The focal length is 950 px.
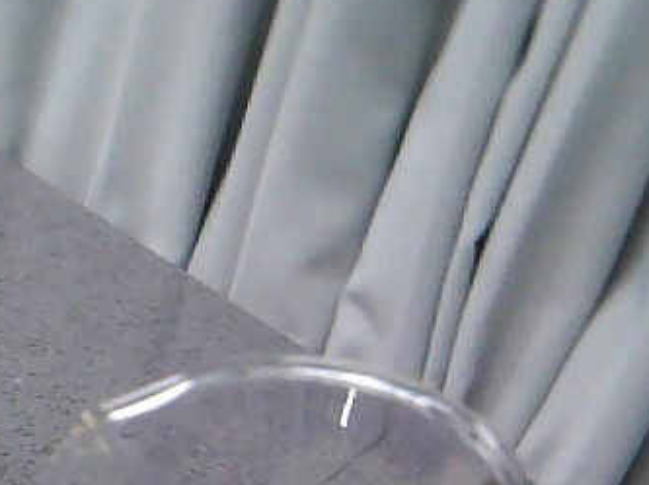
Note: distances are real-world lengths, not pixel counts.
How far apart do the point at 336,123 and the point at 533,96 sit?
129mm

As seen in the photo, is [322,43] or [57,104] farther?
[57,104]

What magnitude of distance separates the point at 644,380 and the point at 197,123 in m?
0.332

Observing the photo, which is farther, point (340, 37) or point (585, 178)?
point (340, 37)

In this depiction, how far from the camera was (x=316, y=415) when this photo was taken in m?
0.107

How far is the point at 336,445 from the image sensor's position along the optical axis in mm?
108

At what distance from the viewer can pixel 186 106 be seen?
654 millimetres

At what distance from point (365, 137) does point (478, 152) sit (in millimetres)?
87

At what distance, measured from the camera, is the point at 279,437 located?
107 mm

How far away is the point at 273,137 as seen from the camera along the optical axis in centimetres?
61.1

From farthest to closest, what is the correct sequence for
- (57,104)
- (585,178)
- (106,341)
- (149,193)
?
1. (57,104)
2. (149,193)
3. (106,341)
4. (585,178)

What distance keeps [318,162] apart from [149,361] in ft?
0.534

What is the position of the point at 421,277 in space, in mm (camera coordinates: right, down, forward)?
(58, 21, 567)

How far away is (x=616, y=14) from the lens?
48.5cm

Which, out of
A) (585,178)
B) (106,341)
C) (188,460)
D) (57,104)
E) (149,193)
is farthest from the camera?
(57,104)

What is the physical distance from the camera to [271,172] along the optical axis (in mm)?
616

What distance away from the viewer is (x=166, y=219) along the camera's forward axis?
682mm

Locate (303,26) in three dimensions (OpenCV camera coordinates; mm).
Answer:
(-13, -130, 586)

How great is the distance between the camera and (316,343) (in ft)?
2.091

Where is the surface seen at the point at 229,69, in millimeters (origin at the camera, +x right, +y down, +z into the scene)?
(-64, -115, 644)

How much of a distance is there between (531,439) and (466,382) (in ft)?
0.165

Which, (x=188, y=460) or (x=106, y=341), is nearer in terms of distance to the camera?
(x=188, y=460)

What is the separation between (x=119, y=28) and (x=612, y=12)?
1.200ft
